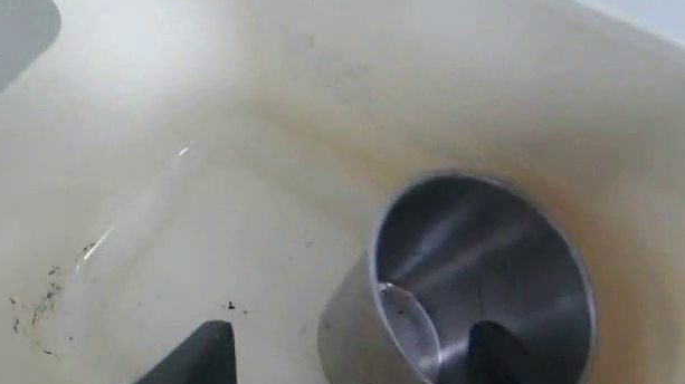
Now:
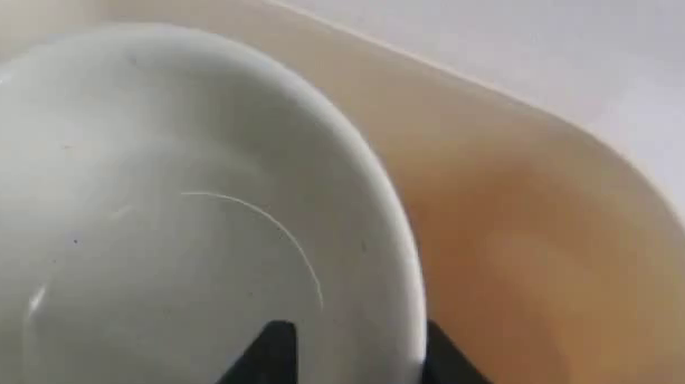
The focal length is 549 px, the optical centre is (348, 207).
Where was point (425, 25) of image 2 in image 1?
out of view
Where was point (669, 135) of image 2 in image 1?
out of view
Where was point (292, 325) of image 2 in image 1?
on the gripper
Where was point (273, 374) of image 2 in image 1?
on the gripper
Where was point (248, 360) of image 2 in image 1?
on the gripper
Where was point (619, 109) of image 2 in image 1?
out of view
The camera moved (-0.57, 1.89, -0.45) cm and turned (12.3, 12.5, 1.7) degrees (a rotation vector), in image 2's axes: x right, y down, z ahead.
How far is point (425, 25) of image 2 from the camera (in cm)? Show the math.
Same point in image 1: out of view, so can't triangulate
Estimated depth: about 18.4 cm
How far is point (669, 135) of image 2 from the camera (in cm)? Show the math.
Same point in image 1: out of view, so can't triangulate
Estimated depth: about 17.9 cm
